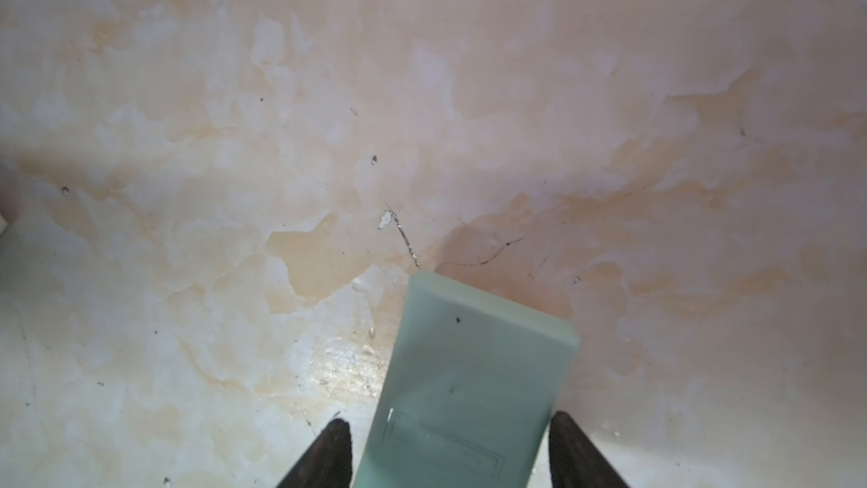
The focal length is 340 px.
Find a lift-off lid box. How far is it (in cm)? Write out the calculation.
Pixel: (471, 370)
Opposite edges: (378, 402), (536, 458)
Size in the image = √((536 - 378)² + (458 - 402)²) = 168 px
Real size ≈ 4.8 cm
Depth = focal length · real size / size in the image = 340 · 4.8 / 168 = 9.7 cm
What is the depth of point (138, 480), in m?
0.149
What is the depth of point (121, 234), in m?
0.145
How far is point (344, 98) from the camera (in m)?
0.129
